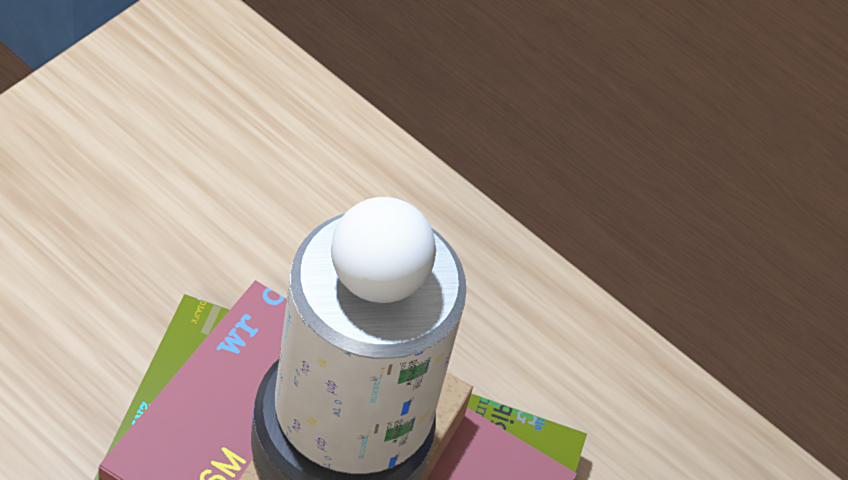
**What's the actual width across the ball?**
Roughly 4.2 cm.

